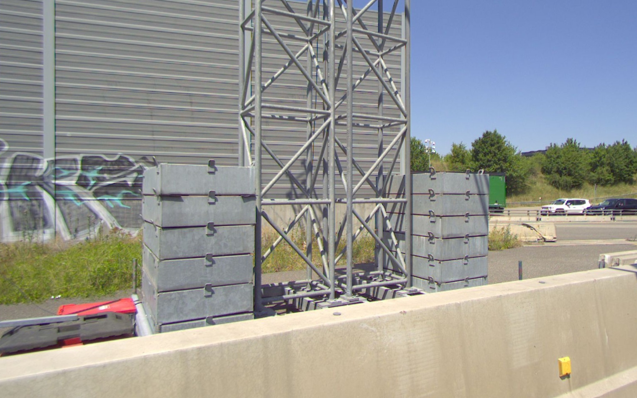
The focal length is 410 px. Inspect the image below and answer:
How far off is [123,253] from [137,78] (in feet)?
13.6

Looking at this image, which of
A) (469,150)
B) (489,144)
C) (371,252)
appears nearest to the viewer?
(371,252)

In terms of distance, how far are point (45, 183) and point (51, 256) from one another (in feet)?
8.88

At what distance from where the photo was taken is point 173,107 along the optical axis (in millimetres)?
9371

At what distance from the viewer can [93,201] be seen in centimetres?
914

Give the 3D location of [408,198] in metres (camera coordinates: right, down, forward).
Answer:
(1.11, 0.00, 4.97)

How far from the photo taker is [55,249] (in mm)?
7216

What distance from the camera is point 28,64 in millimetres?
8761

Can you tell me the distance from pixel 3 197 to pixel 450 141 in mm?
61250

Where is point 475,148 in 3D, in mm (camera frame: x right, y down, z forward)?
(24105, -7504, 61594)

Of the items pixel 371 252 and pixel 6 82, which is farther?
pixel 6 82

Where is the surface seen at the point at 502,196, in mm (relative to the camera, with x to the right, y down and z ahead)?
(17911, -246, 38955)

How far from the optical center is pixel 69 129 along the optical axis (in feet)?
29.5

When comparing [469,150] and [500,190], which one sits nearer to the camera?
[500,190]

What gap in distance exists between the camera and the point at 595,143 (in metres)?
72.4

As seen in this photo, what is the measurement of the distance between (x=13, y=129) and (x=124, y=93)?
220 cm

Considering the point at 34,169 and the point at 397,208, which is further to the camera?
the point at 34,169

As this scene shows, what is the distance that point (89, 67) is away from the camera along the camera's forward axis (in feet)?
29.7

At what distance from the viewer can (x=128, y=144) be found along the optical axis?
30.3 ft

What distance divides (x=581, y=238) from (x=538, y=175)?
206 ft

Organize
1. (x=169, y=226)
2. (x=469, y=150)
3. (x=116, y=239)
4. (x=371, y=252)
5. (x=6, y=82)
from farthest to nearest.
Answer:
(x=469, y=150) > (x=6, y=82) > (x=116, y=239) > (x=371, y=252) > (x=169, y=226)

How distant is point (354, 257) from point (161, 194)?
579cm

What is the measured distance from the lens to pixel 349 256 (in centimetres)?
851
